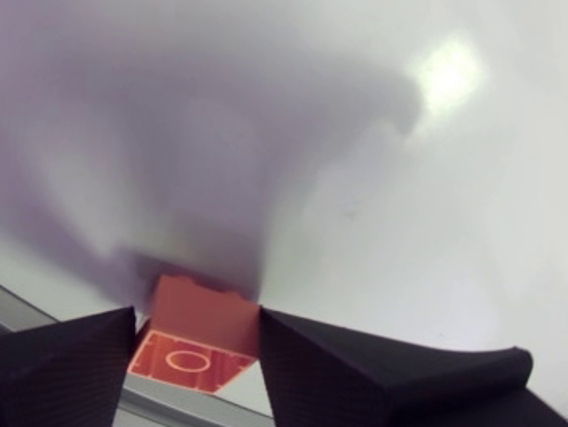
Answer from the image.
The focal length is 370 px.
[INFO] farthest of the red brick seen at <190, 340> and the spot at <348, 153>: red brick seen at <190, 340>
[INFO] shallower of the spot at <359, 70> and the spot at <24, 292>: spot at <359, 70>
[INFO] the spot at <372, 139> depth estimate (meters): 0.080
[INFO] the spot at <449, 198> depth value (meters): 0.093
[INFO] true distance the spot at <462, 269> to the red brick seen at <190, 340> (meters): 0.092
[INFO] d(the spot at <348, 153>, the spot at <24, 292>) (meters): 0.120
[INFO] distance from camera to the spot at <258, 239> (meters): 0.097
